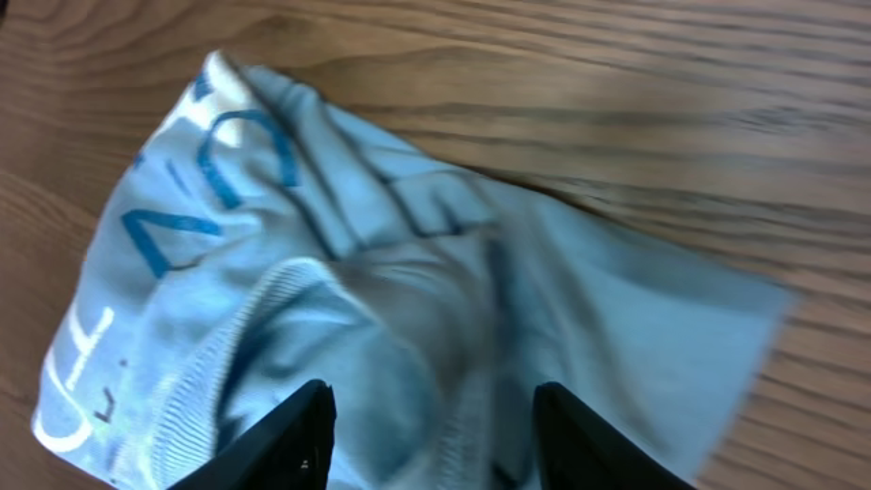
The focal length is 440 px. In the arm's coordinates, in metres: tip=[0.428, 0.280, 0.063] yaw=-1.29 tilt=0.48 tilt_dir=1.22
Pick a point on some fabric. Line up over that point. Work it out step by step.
Fabric: at (210, 290)
Spot straight below the gripper: (475, 352)
Error right in the picture ~ -0.070 m
Error up in the picture ~ 0.016 m
Picture right, in the arm's axes = (cos(yaw), sin(yaw)) = (cos(-1.29), sin(-1.29)) = (0.277, -0.961)
Picture up, in the arm's axes = (-sin(yaw), cos(yaw)) = (0.961, 0.277)
Move = error right * picture right + error up * picture up = -0.070 * (0.277, -0.961) + 0.016 * (0.961, 0.277) = (-0.004, 0.072) m
Goal = tip + move = (0.428, 0.280) + (-0.004, 0.072) = (0.424, 0.352) m
Length of the move = sqrt((-0.004)**2 + 0.072**2) = 0.072 m
Lined up to begin with (within 0.02 m)? 0.072 >= 0.02, so no
